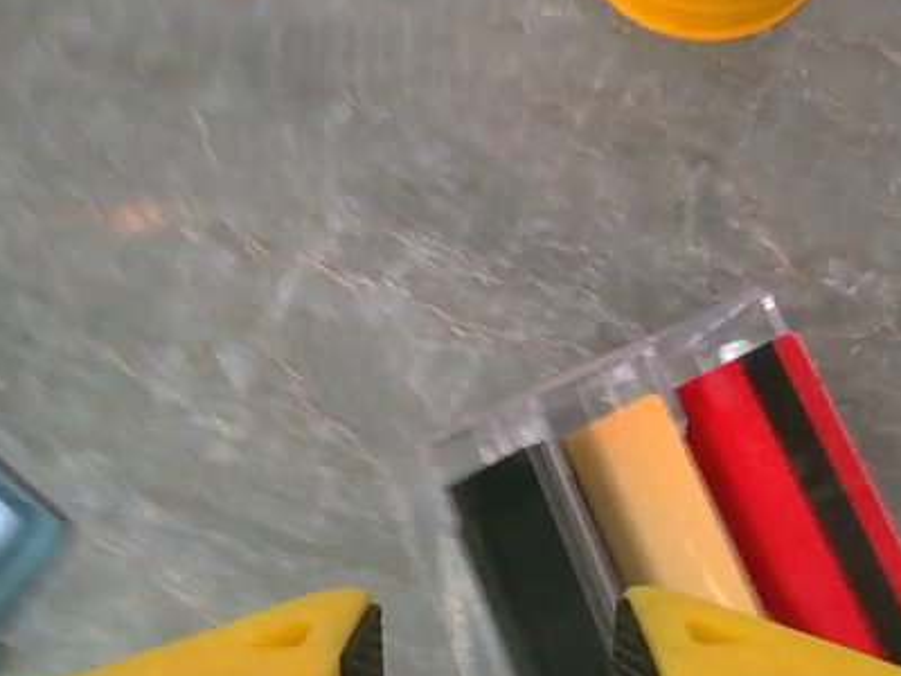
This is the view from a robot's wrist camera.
Putting the red card seen at (803,496) and the black card seen at (532,609) in a lunchbox without changing their sideways order in the image, on which side does the red card seen at (803,496) end up: left or right? -> Right.
If the arms must not cross, with one working from the image's left and the other from its right, which object goes to the left arm, the black card seen at (532,609) or the red card seen at (803,496)? -> The black card.
Would the fanned cards seen at (667,496) be on the left or right hand side of a person facing the camera head-on? -> Left.
